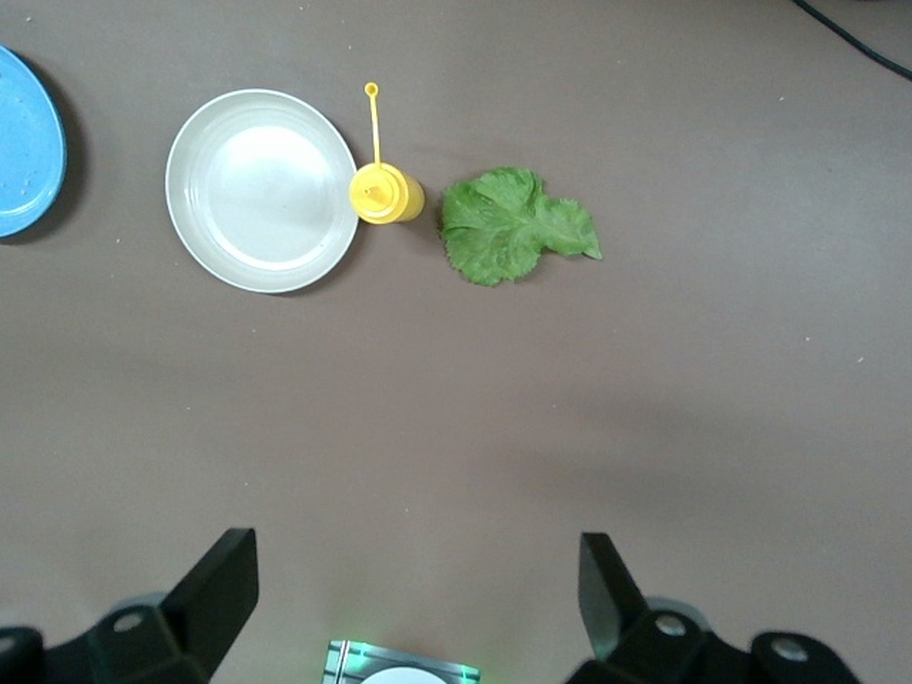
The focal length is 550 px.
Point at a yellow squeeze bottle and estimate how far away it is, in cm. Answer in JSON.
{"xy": [385, 191], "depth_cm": 42.6}
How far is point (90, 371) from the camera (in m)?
0.624
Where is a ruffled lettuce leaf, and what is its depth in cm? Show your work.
Location: (510, 225)
Edge pixels: (444, 240), (580, 205)
Size in pixels = √((580 - 444)² + (240 - 205)²) = 140 px
Actual size ≈ 14.5 cm
Depth = focal length · actual size / size in pixels = 550 · 14.5 / 140 = 57.0 cm
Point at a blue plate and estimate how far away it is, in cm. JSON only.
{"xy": [26, 140], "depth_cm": 56.1}
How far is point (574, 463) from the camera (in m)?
0.633
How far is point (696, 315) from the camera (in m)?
0.593
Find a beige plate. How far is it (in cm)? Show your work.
Location: (262, 190)
Edge pixels: (258, 89), (263, 292)
Size in pixels = √((263 - 258)² + (292 - 89)²) = 203 px
Actual size ≈ 20.0 cm
Depth = focal length · actual size / size in pixels = 550 · 20.0 / 203 = 54.2 cm
